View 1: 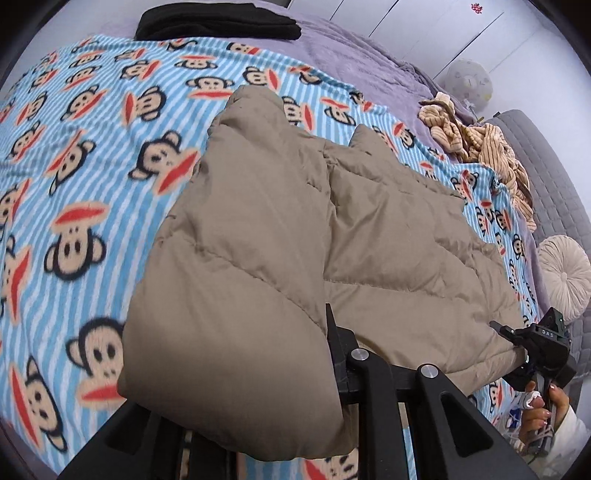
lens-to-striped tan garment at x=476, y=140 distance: 581 mm
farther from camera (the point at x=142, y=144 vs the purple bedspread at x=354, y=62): The purple bedspread at x=354, y=62
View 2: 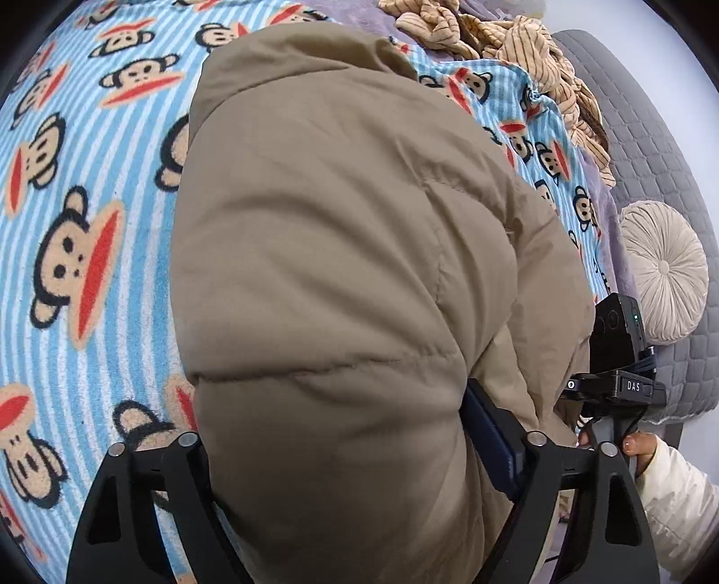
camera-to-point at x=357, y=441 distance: 68 mm
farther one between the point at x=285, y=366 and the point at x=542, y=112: The point at x=542, y=112
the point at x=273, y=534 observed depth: 62 mm
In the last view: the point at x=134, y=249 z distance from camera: 112 mm
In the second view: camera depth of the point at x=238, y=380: 66 mm
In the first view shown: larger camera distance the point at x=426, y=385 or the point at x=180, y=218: The point at x=180, y=218
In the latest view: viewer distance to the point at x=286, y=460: 64 mm
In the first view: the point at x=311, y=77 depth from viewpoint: 358 mm
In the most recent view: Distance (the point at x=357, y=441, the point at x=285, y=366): 28 mm
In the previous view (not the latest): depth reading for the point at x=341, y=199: 182 mm
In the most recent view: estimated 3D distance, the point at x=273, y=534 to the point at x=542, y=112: 604 mm
